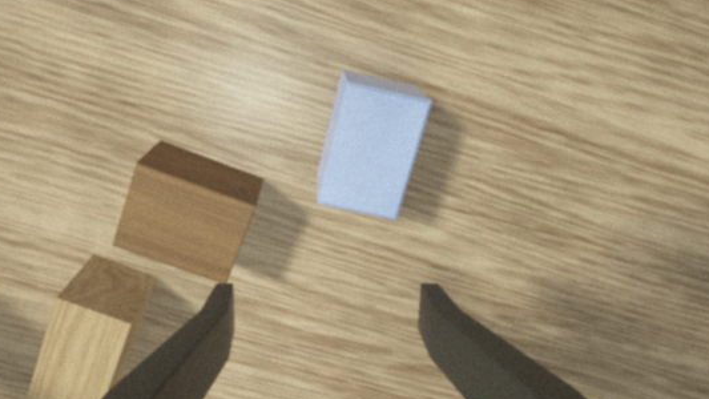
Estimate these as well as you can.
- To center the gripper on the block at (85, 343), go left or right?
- Left.
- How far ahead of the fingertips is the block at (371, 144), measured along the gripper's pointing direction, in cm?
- 10.2 cm.
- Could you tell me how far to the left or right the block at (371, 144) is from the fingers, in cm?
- Right: 2.6 cm.
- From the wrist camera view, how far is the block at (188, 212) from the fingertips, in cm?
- 12.4 cm.
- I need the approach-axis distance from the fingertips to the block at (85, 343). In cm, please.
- 10.9 cm.
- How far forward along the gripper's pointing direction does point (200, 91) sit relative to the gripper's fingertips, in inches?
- 5.9 in.
